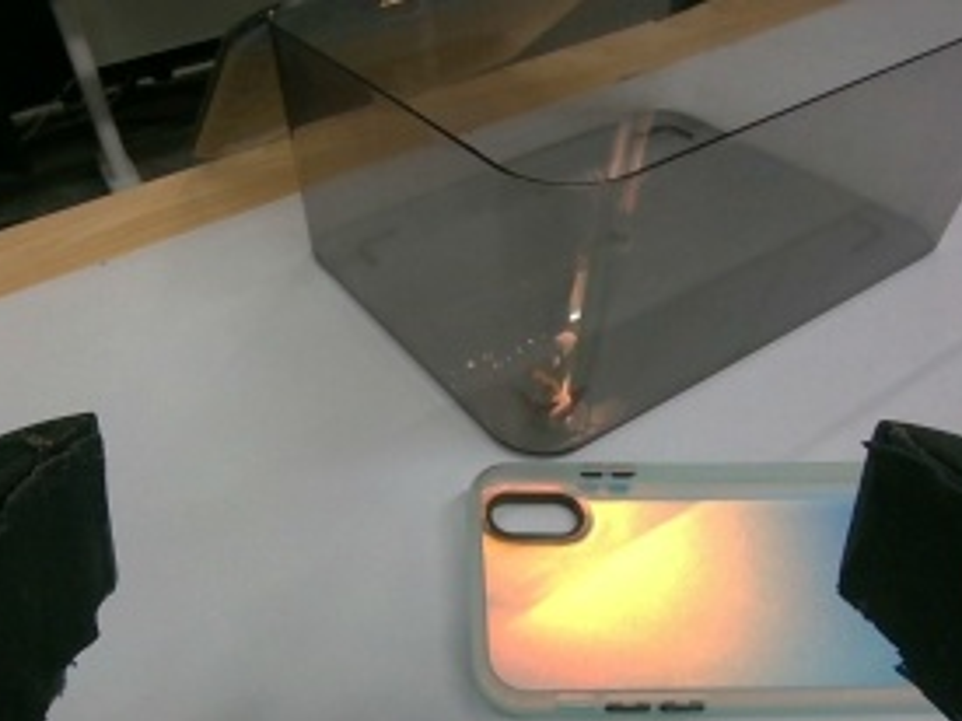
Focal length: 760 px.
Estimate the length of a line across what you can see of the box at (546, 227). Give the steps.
Physical size ≈ 25.2 cm
Edge pixels: (309, 227), (946, 227)
Size in pixels = 946 − 309 = 637 px
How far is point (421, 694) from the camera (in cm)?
19.5
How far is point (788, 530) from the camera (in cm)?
22.2
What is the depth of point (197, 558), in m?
0.227
